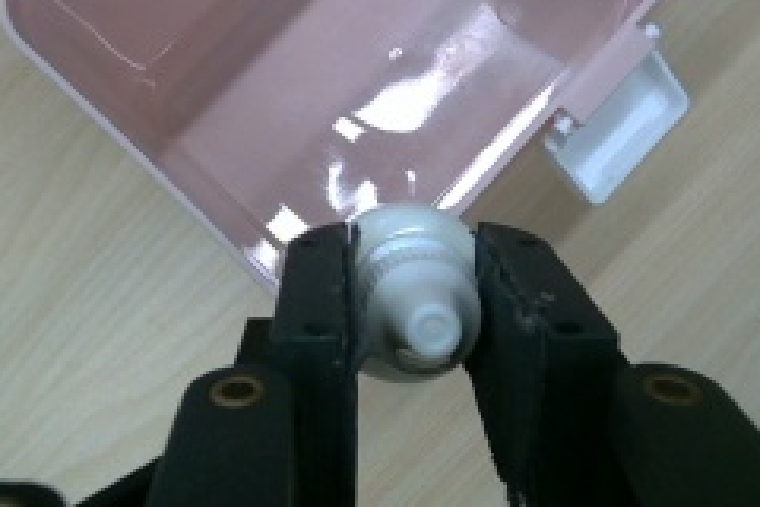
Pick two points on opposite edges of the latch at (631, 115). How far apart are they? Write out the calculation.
Actual size ≈ 4.5 cm
Endpoints: (565, 169), (676, 80)
Size in the image = sqrt((676 - 565)^2 + (169 - 80)^2) = 142 px
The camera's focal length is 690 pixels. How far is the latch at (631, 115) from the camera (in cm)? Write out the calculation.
Distance = focal length * actual size / size in the image = 690 * 4.5 / 142 = 21.9 cm
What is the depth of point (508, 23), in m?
0.32
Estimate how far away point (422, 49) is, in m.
0.33
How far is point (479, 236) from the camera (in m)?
0.11
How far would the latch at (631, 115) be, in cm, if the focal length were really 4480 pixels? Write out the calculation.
Distance = focal length * actual size / size in the image = 4480 * 4.5 / 142 = 142.0 cm
